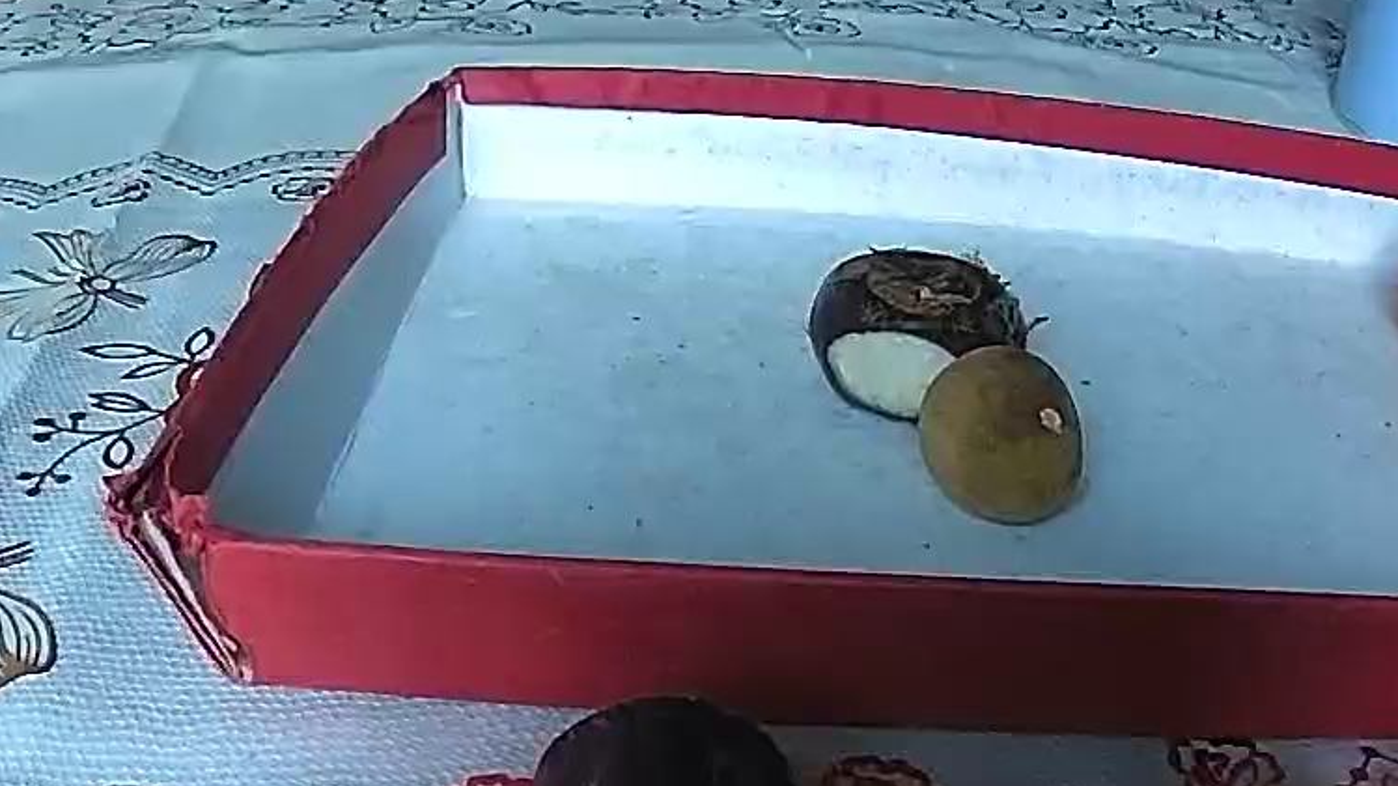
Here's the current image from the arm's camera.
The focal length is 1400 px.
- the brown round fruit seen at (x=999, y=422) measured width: 1.1 inches
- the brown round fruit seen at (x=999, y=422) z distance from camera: 9.0 inches
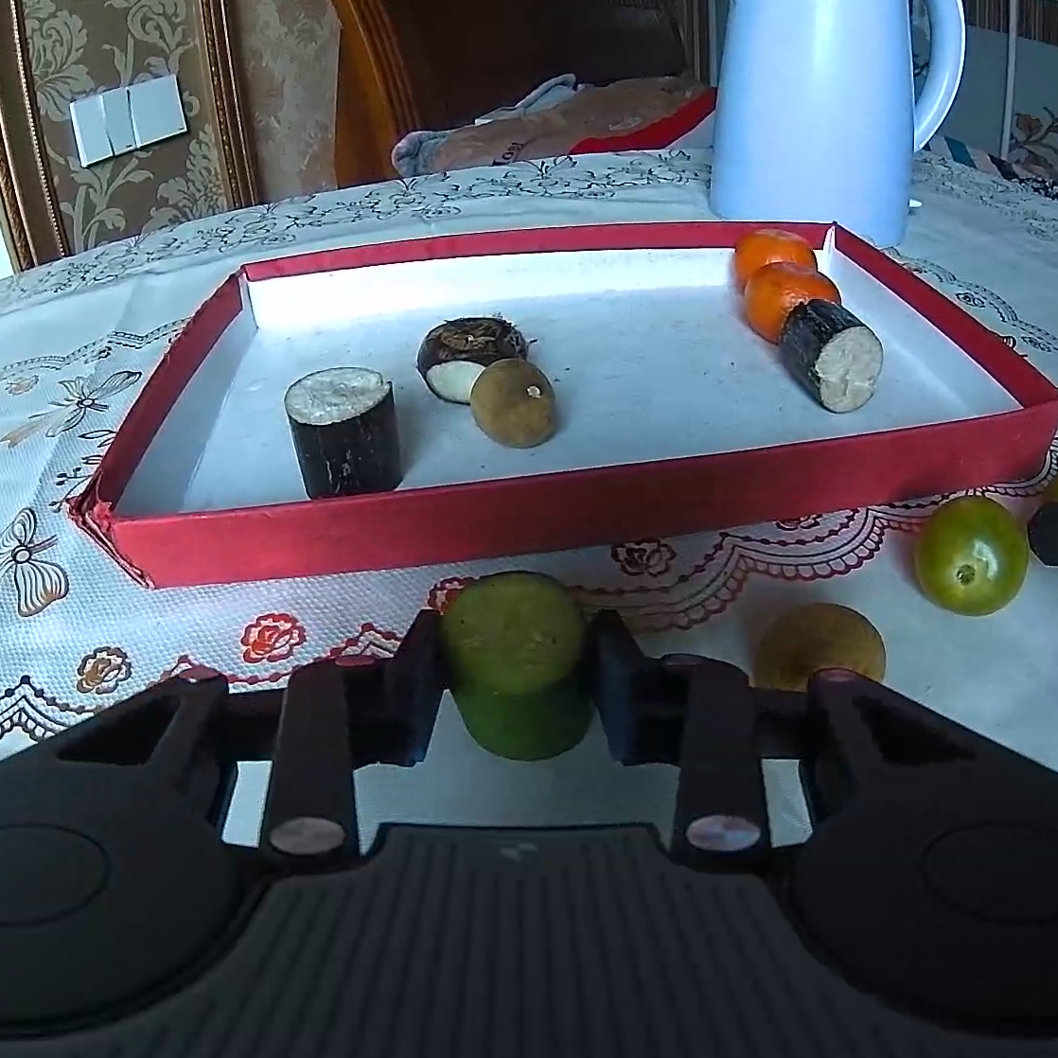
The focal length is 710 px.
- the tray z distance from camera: 9.9 inches
